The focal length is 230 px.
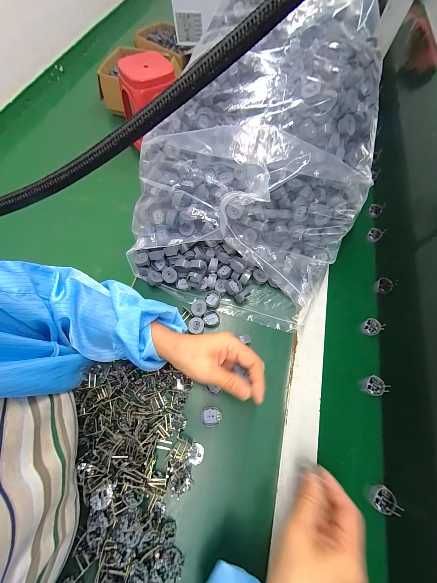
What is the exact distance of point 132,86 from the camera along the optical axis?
4.287ft

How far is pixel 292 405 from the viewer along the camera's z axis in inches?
13.34

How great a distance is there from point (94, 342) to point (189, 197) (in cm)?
26.6

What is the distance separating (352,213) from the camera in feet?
1.296

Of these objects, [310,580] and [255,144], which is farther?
[255,144]

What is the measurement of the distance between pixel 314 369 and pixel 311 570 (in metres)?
0.221

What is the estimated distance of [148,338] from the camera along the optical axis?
0.294m

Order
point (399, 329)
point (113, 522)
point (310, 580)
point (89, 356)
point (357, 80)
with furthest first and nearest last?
point (399, 329) → point (357, 80) → point (89, 356) → point (113, 522) → point (310, 580)

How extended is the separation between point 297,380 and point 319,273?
7.23 inches

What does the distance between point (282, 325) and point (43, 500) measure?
14.03 inches

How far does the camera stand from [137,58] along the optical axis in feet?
4.401

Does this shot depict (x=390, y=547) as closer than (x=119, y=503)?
No

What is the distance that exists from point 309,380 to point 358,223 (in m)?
0.345

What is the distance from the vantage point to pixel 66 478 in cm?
23.4

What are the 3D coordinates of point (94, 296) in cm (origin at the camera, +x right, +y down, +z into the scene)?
(-18.6, 0.8, 34.1)

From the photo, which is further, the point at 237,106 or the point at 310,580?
the point at 237,106

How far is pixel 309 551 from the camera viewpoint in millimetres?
207

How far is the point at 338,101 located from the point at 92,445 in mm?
613

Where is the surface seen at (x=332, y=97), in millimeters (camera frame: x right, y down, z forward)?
(172, -291, 363)

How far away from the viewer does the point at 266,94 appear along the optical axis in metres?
0.371

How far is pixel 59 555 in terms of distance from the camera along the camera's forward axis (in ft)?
0.701

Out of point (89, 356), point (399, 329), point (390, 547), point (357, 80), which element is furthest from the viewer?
point (399, 329)

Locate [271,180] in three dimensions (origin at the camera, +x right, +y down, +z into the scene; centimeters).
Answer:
(7.8, -16.2, 34.8)
